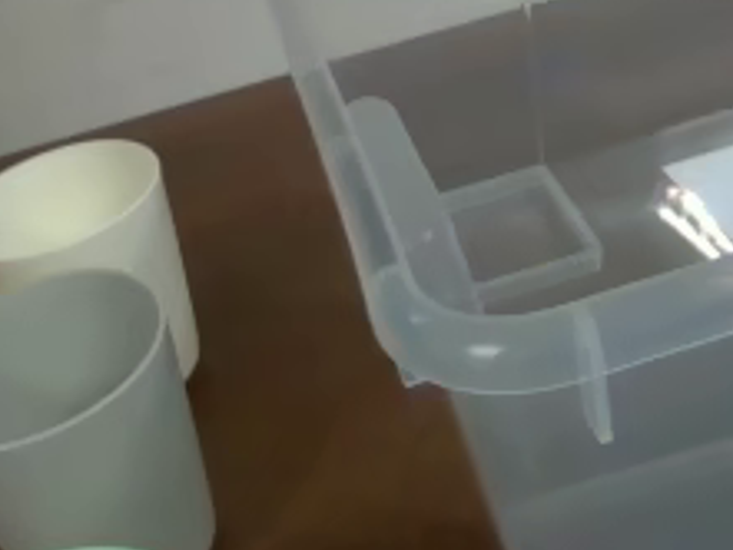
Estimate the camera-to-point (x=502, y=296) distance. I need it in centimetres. 40.2 cm
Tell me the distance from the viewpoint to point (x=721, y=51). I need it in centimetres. 44.1 cm
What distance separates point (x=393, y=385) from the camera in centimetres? 38.3 cm
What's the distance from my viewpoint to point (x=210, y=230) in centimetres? 49.7 cm
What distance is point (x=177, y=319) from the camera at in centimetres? 38.6 cm
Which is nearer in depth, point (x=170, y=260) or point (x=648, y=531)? point (x=648, y=531)
